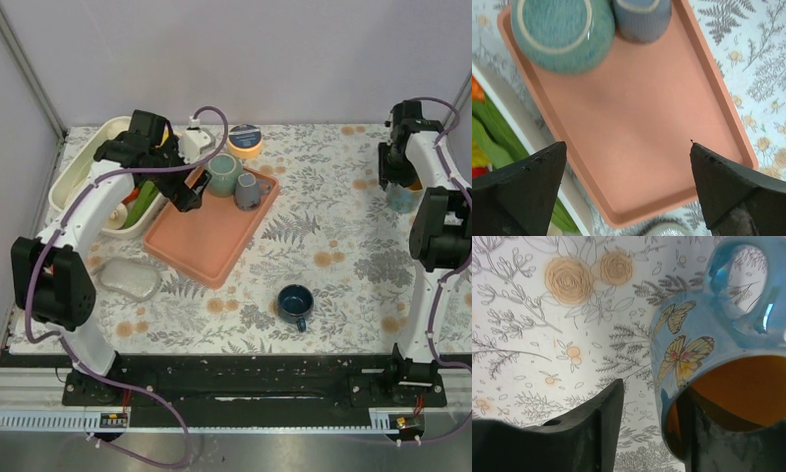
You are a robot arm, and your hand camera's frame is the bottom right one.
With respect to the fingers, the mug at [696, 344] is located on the right.
